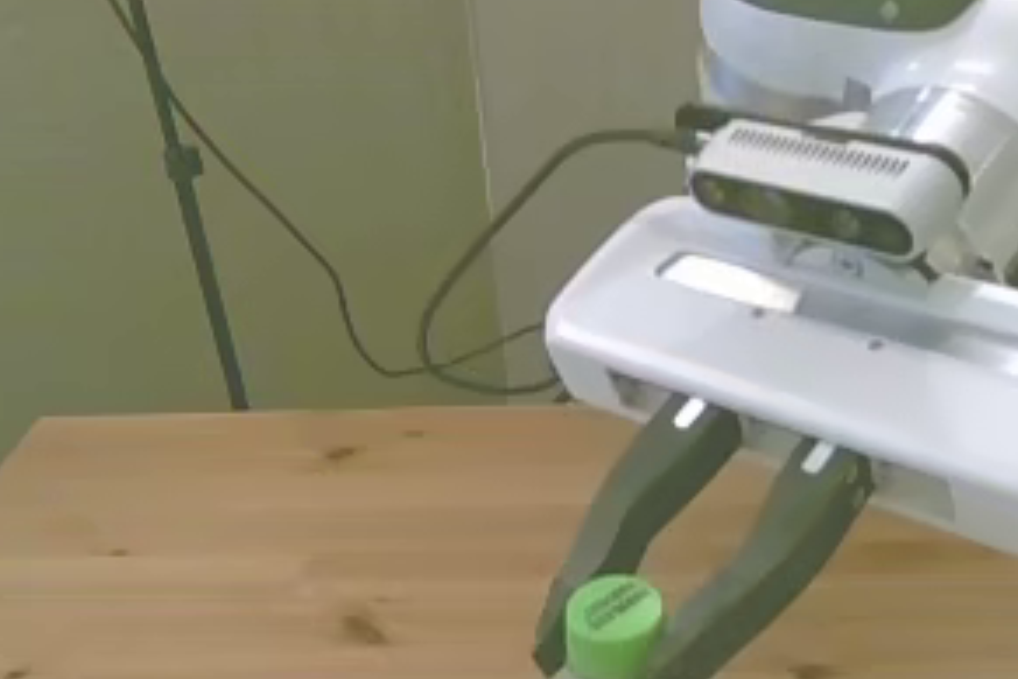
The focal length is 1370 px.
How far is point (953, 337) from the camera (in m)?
0.429
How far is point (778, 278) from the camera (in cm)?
47.0
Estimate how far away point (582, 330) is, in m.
0.479
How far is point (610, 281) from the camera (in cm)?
49.0
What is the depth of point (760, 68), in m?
0.506
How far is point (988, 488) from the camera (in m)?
0.389
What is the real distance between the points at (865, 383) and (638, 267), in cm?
10.8
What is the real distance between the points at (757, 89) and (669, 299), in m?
0.099
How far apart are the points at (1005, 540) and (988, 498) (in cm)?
1.9
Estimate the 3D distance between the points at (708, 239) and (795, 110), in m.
0.071
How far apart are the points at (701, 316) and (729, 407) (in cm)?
3.9
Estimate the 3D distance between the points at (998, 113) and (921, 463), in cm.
13.2
